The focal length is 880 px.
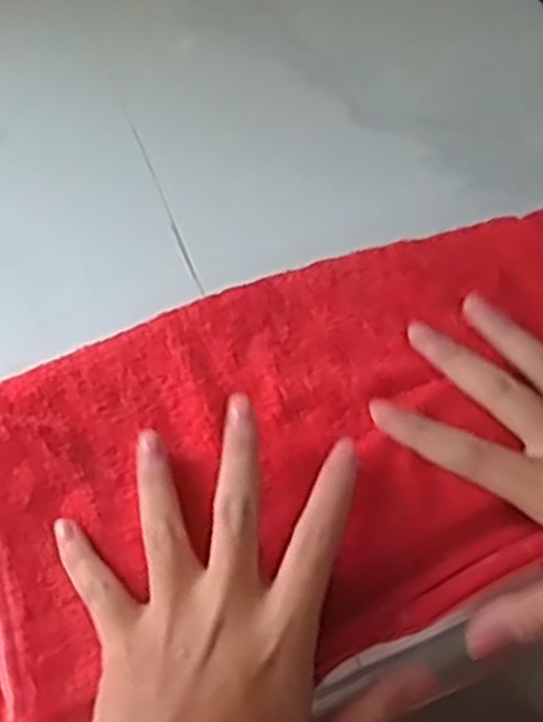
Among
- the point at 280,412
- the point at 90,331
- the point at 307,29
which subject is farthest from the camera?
the point at 307,29

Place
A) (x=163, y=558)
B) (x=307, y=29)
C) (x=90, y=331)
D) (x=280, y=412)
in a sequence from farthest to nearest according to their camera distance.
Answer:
(x=307, y=29)
(x=90, y=331)
(x=280, y=412)
(x=163, y=558)

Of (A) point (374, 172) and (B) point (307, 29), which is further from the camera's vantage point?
(B) point (307, 29)

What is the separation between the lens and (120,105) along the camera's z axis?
0.521 meters

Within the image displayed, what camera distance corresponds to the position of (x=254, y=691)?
325mm

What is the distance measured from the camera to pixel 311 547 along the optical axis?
1.156 feet

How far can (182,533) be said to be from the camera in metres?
0.369

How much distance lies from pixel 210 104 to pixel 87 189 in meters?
0.090

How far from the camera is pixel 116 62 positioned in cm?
54.0

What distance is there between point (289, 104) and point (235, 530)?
0.279 metres

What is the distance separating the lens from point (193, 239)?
478 mm

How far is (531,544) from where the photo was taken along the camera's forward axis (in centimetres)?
37.0

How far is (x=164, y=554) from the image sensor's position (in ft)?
1.198

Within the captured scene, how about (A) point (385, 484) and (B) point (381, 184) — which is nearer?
(A) point (385, 484)

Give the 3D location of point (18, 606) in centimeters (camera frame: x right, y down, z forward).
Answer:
(-10.4, 10.1, 37.5)

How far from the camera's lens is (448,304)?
1.412ft

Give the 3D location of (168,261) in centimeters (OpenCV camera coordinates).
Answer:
(-5.5, -5.3, 47.5)

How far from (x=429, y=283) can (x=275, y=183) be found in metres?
0.114

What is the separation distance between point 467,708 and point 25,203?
3.165 feet

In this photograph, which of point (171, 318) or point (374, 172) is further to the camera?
point (374, 172)

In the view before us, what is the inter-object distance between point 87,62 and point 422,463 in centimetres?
32.8

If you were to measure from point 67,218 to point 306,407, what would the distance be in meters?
0.187

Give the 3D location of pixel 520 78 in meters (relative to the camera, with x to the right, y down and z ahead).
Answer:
(0.148, -0.168, 0.512)
